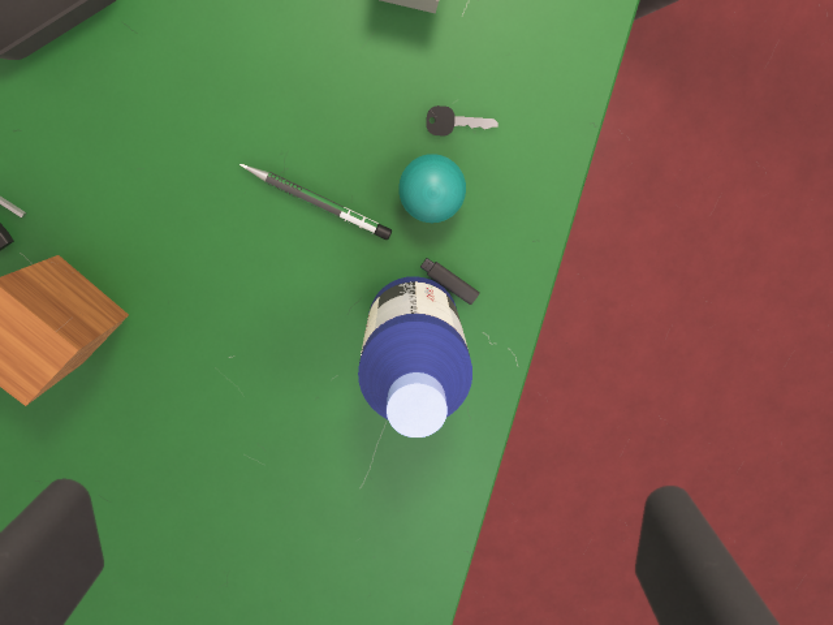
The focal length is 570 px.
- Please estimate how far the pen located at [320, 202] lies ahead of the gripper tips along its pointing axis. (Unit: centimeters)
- 29 cm
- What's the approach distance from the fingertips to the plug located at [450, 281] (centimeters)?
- 30 cm
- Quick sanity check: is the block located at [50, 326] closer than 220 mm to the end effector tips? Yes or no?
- no
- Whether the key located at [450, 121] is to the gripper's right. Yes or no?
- yes
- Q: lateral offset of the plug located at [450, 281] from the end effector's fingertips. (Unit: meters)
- right: 0.03 m
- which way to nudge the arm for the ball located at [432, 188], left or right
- right
